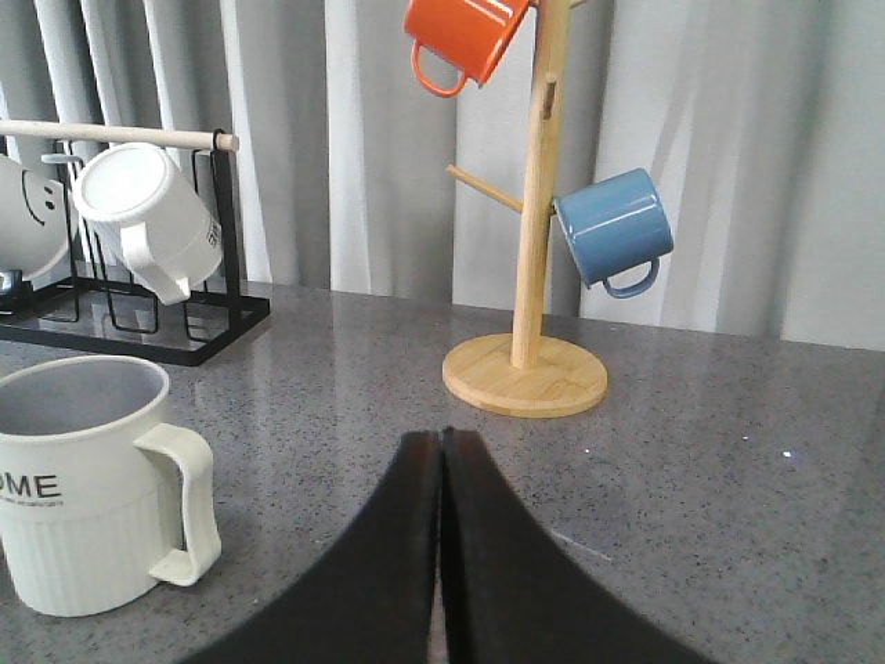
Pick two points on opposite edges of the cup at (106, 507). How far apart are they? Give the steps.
Physical size ≈ 12.1 cm
Edge pixels: (94, 355), (115, 606)
Apparent size = √((115 − 94)² + (606 − 355)²) = 252 px
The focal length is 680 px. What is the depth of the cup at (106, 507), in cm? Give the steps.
Distance from the camera = focal length × physical size ÷ apparent size = 680 × 12.1 ÷ 252 = 32.7 cm
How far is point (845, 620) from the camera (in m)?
0.328
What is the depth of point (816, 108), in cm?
58.6
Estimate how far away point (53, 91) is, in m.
0.779
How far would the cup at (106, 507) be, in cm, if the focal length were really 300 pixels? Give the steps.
Distance from the camera = focal length × physical size ÷ apparent size = 300 × 12.1 ÷ 252 = 14.4 cm
